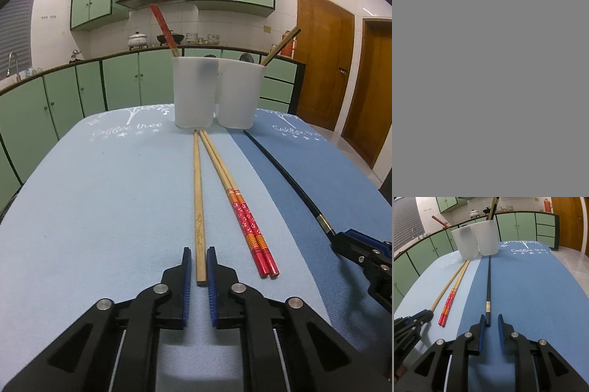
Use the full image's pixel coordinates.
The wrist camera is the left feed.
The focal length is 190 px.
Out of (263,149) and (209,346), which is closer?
(209,346)

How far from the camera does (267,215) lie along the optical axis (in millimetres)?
159

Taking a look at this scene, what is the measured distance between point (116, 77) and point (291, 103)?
1901 millimetres

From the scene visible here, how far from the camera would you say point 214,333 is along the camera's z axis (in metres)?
0.087

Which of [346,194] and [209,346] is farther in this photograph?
[346,194]

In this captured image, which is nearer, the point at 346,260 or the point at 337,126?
the point at 346,260

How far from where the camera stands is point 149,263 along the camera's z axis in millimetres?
121

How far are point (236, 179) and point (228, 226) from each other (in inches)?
2.55

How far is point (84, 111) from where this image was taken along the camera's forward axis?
1474mm

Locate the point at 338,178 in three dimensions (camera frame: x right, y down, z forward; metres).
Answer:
(0.212, -0.029, 0.216)

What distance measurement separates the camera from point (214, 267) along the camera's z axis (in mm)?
95

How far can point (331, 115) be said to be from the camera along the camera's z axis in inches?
76.57

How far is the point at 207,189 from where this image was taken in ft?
0.598

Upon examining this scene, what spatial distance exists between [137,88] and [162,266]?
2085 millimetres

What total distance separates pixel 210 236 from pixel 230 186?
62 millimetres

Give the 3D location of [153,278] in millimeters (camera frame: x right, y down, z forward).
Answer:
(-29, 55, 113)

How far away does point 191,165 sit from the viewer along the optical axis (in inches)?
8.33
